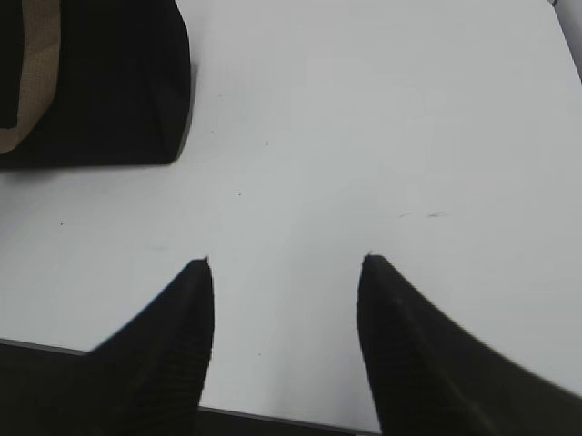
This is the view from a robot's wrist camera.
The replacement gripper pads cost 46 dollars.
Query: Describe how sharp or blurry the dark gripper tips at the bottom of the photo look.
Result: Somewhat blurry
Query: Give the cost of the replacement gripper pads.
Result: 46 dollars
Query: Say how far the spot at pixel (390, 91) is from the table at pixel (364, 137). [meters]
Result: 0.070m
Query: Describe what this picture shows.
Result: Two dark gripper fingers point over a mostly bare white surface, with a black and brown object at the upper left.
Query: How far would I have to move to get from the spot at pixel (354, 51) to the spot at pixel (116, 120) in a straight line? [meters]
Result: 0.263m
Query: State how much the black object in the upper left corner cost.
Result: Can't tell from the photo
